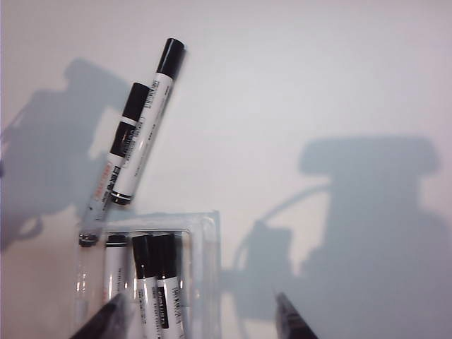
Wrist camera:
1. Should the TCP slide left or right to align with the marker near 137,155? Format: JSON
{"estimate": "left"}
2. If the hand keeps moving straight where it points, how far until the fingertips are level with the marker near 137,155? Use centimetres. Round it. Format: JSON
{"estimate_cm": 17}
